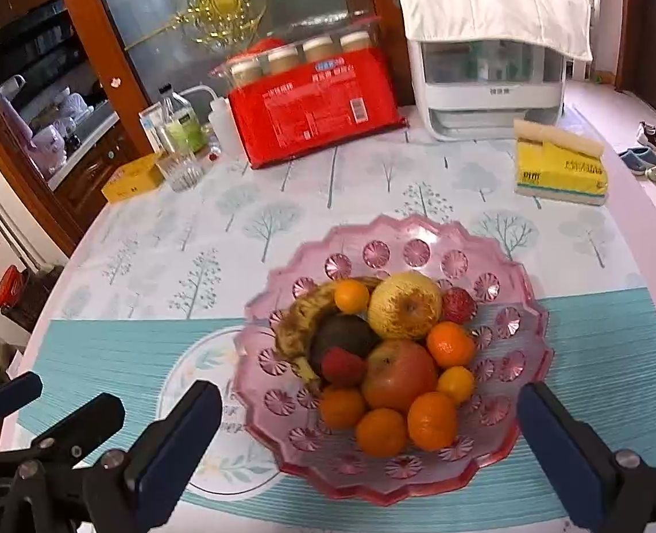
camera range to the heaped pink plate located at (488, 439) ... 8.5 in.
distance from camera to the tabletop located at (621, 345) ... 10.5 in.
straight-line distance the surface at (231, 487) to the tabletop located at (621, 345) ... 17.0 in.
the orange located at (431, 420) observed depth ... 9.1 in.
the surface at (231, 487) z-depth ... 11.5 in.
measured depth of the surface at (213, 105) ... 25.7 in.
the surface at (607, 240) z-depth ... 13.7 in.
